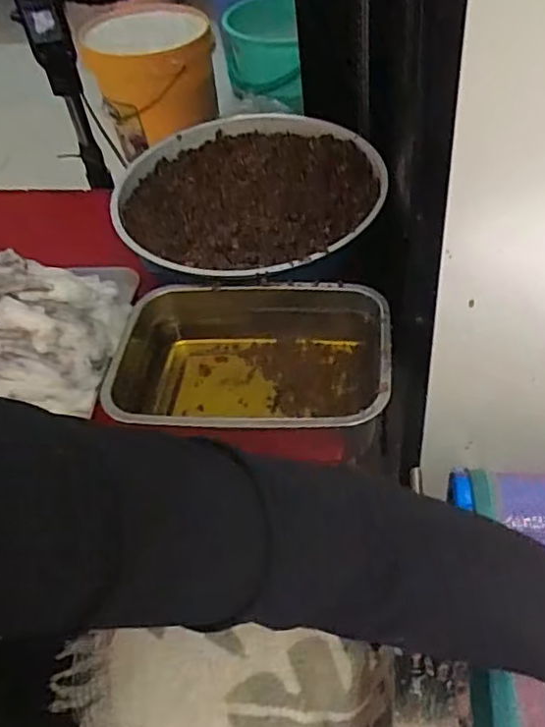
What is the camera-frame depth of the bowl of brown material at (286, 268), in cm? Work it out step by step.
Edge pixels: (110, 201), (387, 194)
True span parallel to the image plane ≈ 28.1 cm
Apparent span = sqrt((387 - 110)^2 + (201 - 194)^2) = 277 px
Focal length ≈ 630 px
Distance from the camera = focal length * true span / apparent span = 630 * 28.1 / 277 = 63.9 cm
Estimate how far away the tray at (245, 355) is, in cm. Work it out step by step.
Edge pixels: (114, 355), (392, 355)
True span parallel to the image plane ≈ 22.7 cm
Apparent span = 392 - 114 = 278 px
Distance from the camera = focal length * true span / apparent span = 630 * 22.7 / 278 = 51.4 cm
